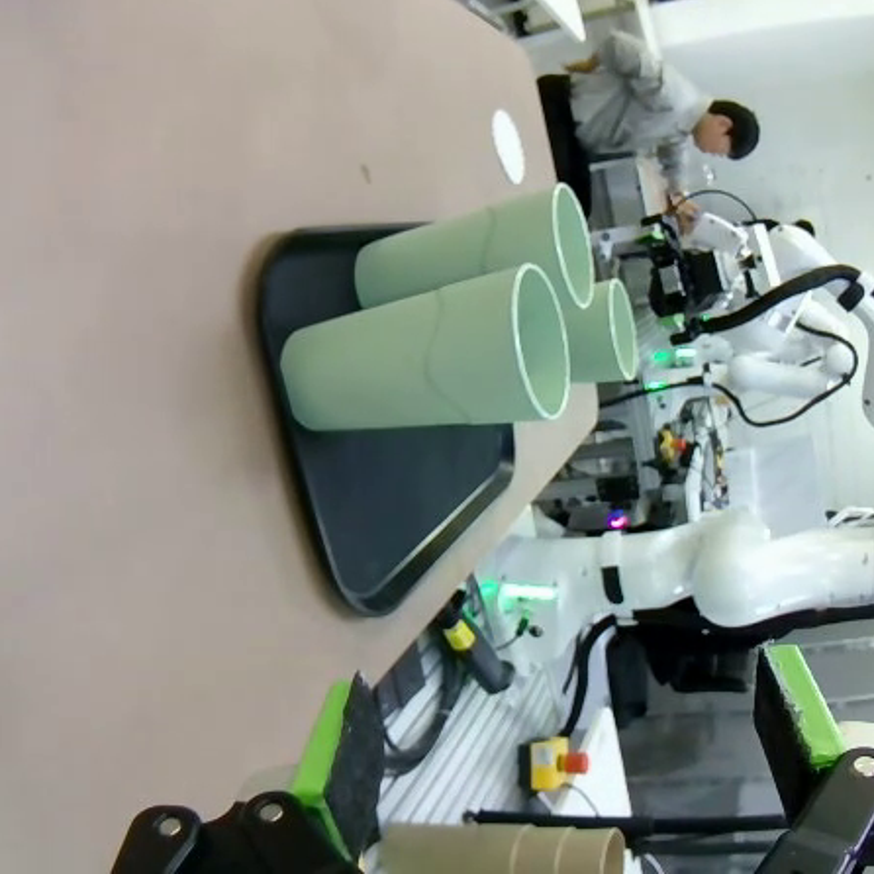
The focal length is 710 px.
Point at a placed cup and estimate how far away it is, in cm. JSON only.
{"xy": [539, 228], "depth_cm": 43.6}
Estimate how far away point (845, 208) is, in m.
4.719
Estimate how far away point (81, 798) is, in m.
0.235
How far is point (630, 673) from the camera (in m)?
2.380
